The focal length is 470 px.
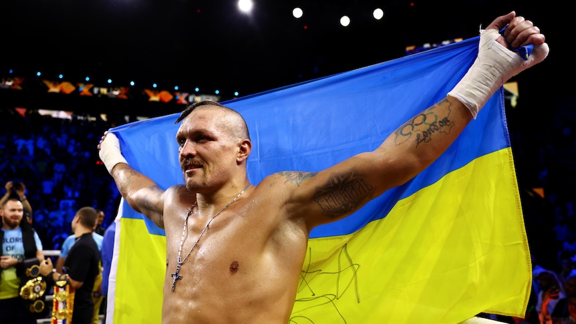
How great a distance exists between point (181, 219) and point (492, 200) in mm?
1139

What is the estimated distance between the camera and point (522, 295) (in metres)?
1.50

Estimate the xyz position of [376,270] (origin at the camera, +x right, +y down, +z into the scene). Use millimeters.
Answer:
(330, 406, 1736)

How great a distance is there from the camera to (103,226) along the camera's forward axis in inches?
348

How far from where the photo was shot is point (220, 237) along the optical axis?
1.58m

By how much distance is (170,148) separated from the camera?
2395 millimetres

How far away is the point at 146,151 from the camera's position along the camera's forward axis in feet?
8.07

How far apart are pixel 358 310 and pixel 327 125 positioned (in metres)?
0.75

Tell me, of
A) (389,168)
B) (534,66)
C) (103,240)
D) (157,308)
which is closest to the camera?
(389,168)

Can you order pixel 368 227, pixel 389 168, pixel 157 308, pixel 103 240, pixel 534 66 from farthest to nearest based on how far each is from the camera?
pixel 534 66 > pixel 103 240 > pixel 157 308 > pixel 368 227 > pixel 389 168

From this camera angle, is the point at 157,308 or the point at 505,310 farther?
the point at 157,308

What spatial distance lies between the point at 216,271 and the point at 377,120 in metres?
0.86

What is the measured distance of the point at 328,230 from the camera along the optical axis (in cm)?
191

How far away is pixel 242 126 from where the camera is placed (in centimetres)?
185

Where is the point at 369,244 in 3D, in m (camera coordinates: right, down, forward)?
(0.31, 0.31, 1.77)

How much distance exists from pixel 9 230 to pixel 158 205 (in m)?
2.65

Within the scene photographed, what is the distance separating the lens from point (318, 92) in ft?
6.55

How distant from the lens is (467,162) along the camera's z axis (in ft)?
5.53

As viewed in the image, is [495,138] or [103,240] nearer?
[495,138]

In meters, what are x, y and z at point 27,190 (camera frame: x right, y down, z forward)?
(-4.72, 0.52, 8.41)

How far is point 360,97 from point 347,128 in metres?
0.14

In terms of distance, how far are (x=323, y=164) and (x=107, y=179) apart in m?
7.95
